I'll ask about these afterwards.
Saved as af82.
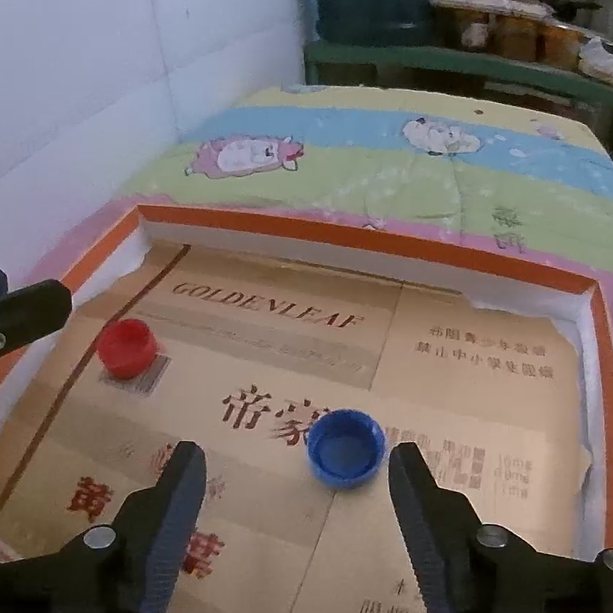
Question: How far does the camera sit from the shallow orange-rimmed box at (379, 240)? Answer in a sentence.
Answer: The shallow orange-rimmed box at (379, 240) has a depth from the camera of 237 millimeters.

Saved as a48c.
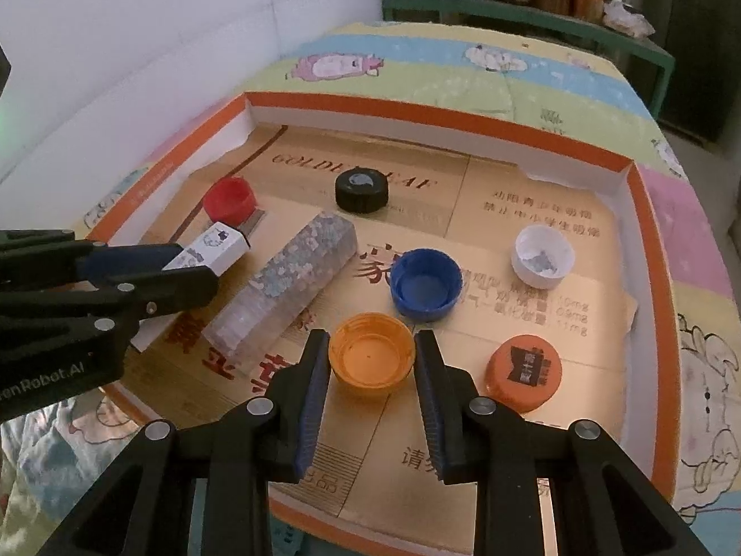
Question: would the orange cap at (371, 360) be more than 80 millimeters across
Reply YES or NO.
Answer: NO

